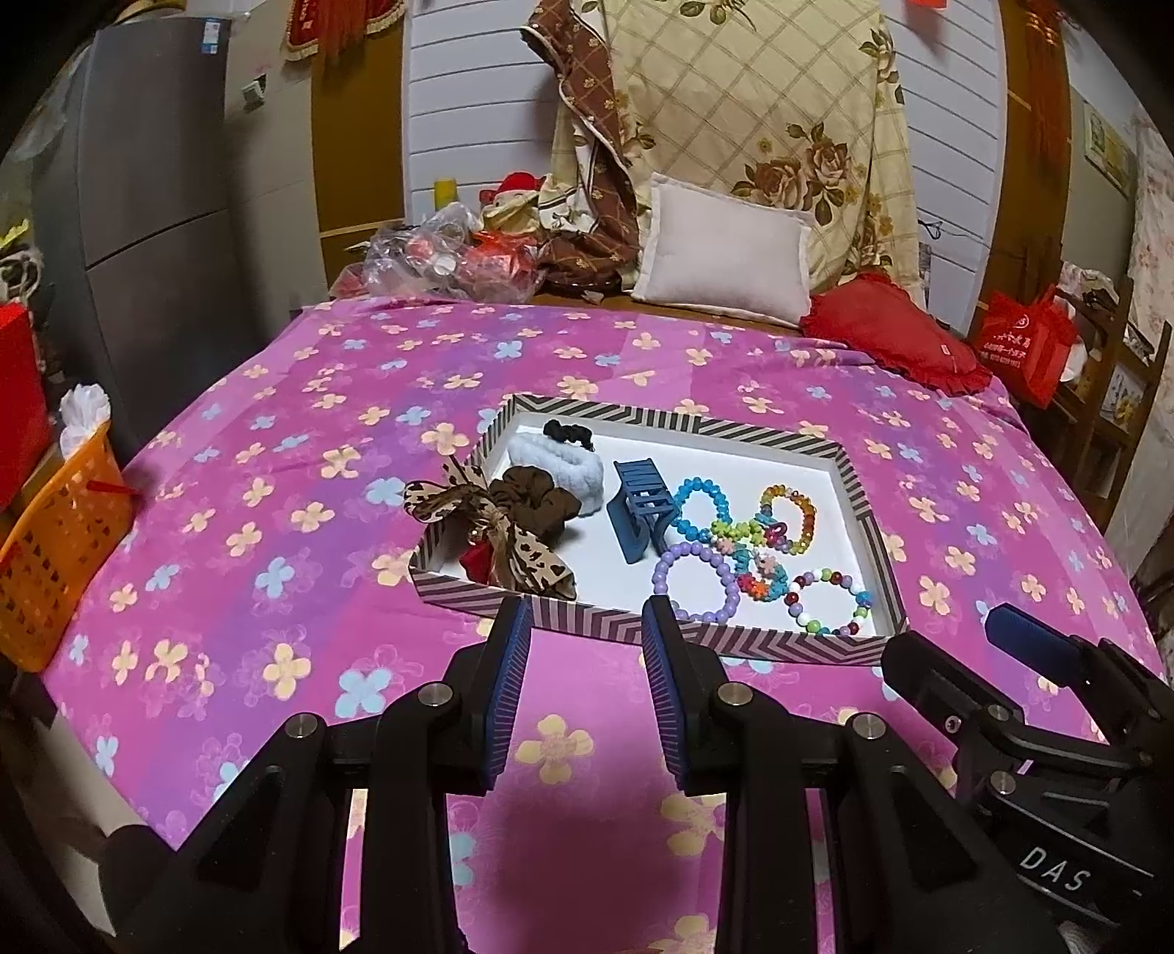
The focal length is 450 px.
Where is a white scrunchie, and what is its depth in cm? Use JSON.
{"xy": [577, 468], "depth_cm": 32.5}
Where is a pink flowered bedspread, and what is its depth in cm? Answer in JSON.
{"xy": [258, 594], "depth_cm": 27.6}
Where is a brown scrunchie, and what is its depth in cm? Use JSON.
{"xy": [527, 494], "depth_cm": 30.7}
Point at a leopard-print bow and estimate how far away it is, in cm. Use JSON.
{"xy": [523, 561], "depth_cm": 26.1}
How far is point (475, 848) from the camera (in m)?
0.17
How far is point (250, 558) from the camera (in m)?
0.30
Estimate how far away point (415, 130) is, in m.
0.91
